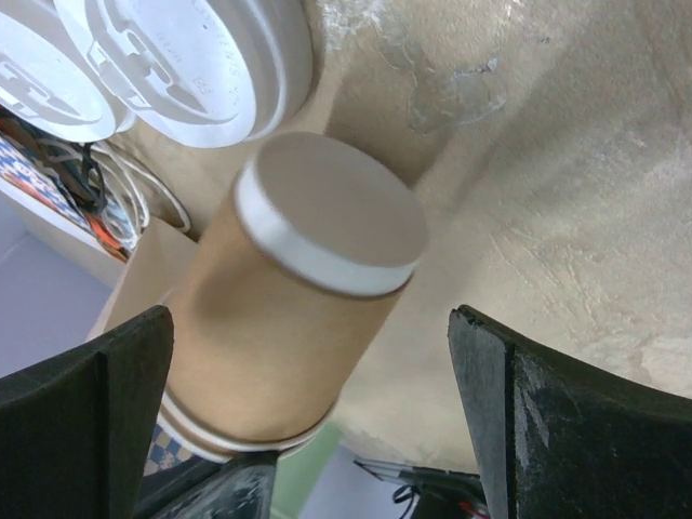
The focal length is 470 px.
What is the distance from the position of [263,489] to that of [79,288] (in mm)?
793

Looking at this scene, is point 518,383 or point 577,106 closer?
point 518,383

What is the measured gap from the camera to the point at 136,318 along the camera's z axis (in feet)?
0.410

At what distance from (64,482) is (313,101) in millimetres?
136

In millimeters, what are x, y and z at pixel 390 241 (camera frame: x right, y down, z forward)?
(13, -5, 145)

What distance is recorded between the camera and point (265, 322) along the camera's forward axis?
0.463 ft

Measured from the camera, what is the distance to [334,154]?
155 mm

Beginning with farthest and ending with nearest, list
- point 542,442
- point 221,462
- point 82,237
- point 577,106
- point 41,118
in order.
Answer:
point 82,237 → point 41,118 → point 221,462 → point 577,106 → point 542,442

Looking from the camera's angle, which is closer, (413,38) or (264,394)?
(413,38)

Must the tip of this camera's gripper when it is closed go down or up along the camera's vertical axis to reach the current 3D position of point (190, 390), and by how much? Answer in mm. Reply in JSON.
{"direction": "down", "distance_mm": 28}

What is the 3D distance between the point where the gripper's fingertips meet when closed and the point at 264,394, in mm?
33

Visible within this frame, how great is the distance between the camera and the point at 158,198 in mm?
319

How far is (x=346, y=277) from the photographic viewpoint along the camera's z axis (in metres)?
0.133

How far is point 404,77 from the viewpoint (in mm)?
140

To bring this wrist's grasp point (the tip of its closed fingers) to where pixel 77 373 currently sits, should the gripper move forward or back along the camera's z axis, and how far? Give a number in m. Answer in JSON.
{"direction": "back", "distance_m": 0.062}

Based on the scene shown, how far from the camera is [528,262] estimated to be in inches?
7.05

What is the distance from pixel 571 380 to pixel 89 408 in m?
0.093

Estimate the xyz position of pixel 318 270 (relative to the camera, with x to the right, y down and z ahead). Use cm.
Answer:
(-0.8, 0.3, 13.2)

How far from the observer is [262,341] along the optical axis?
14.4cm

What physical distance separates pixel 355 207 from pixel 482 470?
0.082m

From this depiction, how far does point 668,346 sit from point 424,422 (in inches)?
11.08

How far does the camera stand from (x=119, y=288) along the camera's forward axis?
308 millimetres

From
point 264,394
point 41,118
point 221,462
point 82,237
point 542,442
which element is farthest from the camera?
point 82,237

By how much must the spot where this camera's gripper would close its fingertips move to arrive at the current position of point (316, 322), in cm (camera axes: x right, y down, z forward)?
(0.2, 0.1, -0.9)

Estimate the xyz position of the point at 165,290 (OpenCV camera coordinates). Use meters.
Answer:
(-0.129, 0.022, 0.328)

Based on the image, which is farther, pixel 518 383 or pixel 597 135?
pixel 597 135
